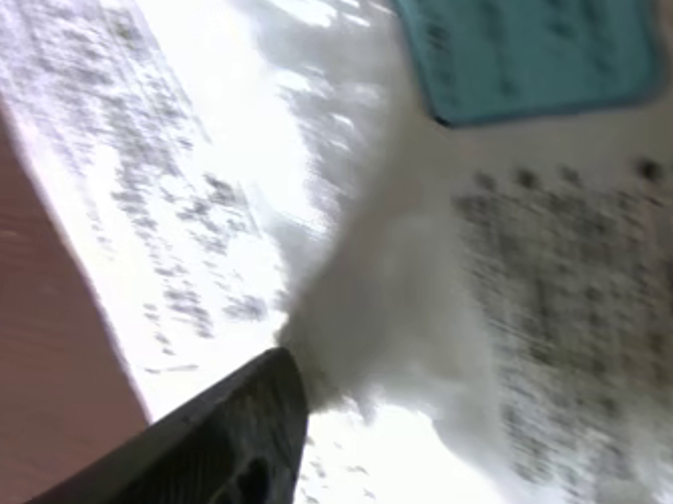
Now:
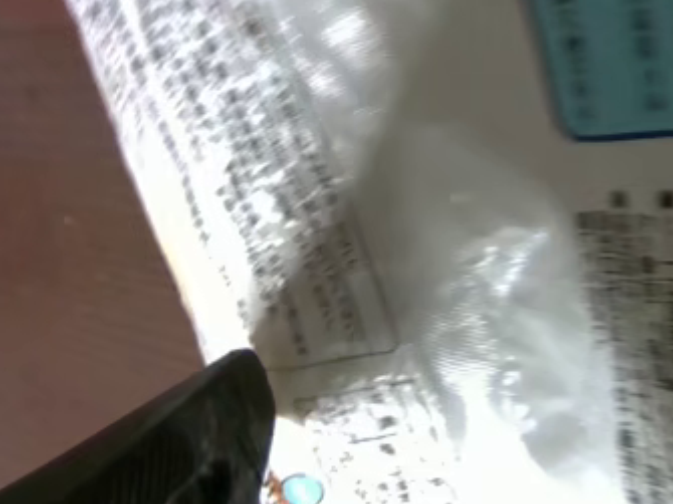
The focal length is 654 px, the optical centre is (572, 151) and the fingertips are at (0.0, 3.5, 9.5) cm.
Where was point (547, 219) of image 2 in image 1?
[425, 206]
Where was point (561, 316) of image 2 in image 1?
[445, 300]
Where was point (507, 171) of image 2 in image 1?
[391, 162]
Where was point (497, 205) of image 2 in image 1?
[384, 196]
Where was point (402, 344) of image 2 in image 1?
[308, 336]
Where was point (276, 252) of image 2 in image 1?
[175, 252]
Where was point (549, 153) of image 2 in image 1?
[423, 142]
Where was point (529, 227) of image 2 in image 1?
[409, 215]
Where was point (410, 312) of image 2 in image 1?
[311, 304]
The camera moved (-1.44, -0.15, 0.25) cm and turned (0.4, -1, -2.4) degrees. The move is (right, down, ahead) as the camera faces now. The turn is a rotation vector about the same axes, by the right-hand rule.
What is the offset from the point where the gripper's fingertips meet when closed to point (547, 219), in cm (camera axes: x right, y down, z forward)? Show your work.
In image 1: (425, 206)
Lens distortion: small
With the camera's turn undone = (425, 206) rotated by (-0.4, 1, 2.4) degrees = (435, 204)
Shift in x = 435 - 547 = -112 px
Pixels from centre = 435 - 572 = -137 px
Depth = (focal length * move right - pixels from centre * move ahead) / shift = (654 * (-1.44) - (-137) * 0.25) / (-112) = (-941.76 - (-34.25)) / (-112) = -907.51 / (-112) = 8.1 cm
Right of the camera = (x - centre x) * depth / focal length = (547 - 572) * 8.1 / 654 = -0.3 cm
Down from the camera = (y - centre y) * depth / focal length = (219 - 151) * 8.1 / 654 = 0.8 cm
From the fingertips = (right, down, depth) - fingertips = (-0.3, 0.8, 8.1) - (0.0, 3.5, 9.5) = (-0.3, -2.7, -1.4) cm
Between the fingers? no
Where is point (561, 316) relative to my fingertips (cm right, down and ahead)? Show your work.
In image 1: (445, 300)
Lens distortion: small
With the camera's turn undone = (445, 300) rotated by (-0.4, 1, 2.4) degrees = (450, 299)
Shift in x = 450 - 561 = -111 px
Pixels from centre = 450 - 572 = -122 px
Depth = (focal length * move right - pixels from centre * move ahead) / shift = (654 * (-1.44) - (-122) * 0.25) / (-111) = (-941.76 - (-30.5)) / (-111) = -911.26 / (-111) = 8.2 cm
Right of the camera = (x - centre x) * depth / focal length = (561 - 572) * 8.2 / 654 = -0.1 cm
Down from the camera = (y - centre y) * depth / focal length = (316 - 151) * 8.2 / 654 = 2.1 cm
From the fingertips = (right, down, depth) - fingertips = (-0.1, 2.1, 8.2) - (0.0, 3.5, 9.5) = (-0.1, -1.4, -1.3) cm
Between the fingers? maybe
